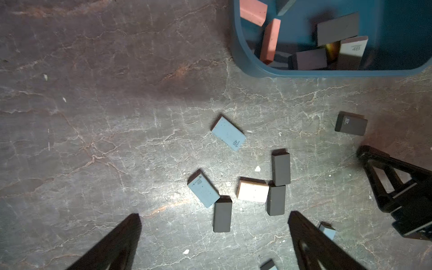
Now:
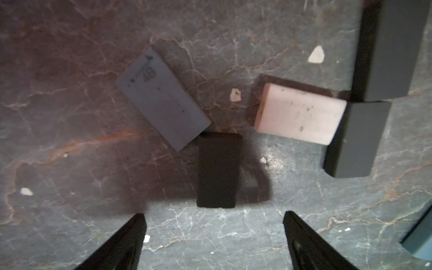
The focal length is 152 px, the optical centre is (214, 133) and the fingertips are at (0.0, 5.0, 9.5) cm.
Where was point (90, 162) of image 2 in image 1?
[168, 214]
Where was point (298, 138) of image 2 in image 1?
[253, 200]
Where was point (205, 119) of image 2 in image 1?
[218, 196]
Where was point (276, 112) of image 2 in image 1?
[244, 191]
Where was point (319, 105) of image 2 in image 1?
[259, 188]
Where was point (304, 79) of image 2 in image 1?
[254, 177]
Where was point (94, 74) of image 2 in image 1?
[176, 179]
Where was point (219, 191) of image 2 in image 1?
[223, 224]
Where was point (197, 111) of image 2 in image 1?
[215, 193]
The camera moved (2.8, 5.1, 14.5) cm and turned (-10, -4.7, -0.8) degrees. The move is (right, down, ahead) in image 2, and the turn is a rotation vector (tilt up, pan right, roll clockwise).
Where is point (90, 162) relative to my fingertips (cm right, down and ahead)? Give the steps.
Same point in image 1: (168, 214)
Lens distortion: small
Corrected for the turn = (168, 214) rotated by (10, 4.7, 0.8) degrees = (183, 181)
Shift in x = 183 - 90 = 93 px
Pixels from centre = 183 - 214 = -31 px
Depth = (focal length * move right - pixels from centre * move ahead) / shift = (152 * 2.8 - (-31) * 14.5) / 93 = (425.6 - (-449.5)) / 93 = 875.1 / 93 = 9.4 cm
Right of the camera = (x - centre x) * depth / focal length = (90 - 214) * 9.4 / 152 = -7.7 cm
Down from the camera = (y - centre y) * depth / focal length = (162 - 133) * 9.4 / 152 = 1.8 cm
Offset = (right, down, depth) - fingertips = (-7.7, 1.8, 9.4) - (0.0, 5.0, 9.5) = (-7.7, -3.2, -0.1) cm
Would closing now pinch that exact spot? no
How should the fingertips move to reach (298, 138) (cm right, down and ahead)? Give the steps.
Same point in image 1: (253, 200)
Lens distortion: small
Corrected for the turn = (253, 200) rotated by (10, 4.7, 0.8) degrees = (263, 172)
Shift in x = 263 - 298 = -35 px
Pixels from centre = 263 - 214 = 49 px
Depth = (focal length * move right - pixels from centre * move ahead) / shift = (152 * 2.8 - 49 * 14.5) / (-35) = (425.6 - 710.5) / (-35) = -284.9 / (-35) = 8.1 cm
Right of the camera = (x - centre x) * depth / focal length = (298 - 214) * 8.1 / 152 = 4.5 cm
Down from the camera = (y - centre y) * depth / focal length = (138 - 133) * 8.1 / 152 = 0.3 cm
Offset = (right, down, depth) - fingertips = (4.5, 0.3, 8.1) - (0.0, 5.0, 9.5) = (4.5, -4.7, -1.4) cm
Would closing now pinch that exact spot? no
